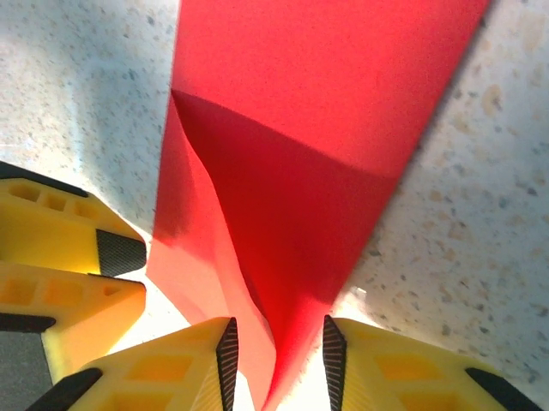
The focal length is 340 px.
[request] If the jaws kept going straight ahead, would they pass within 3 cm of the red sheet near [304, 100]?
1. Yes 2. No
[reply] 2. No
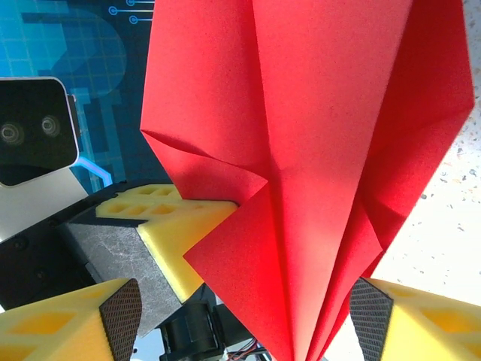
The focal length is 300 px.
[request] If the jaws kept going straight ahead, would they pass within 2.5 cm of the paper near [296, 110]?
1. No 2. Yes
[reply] 1. No
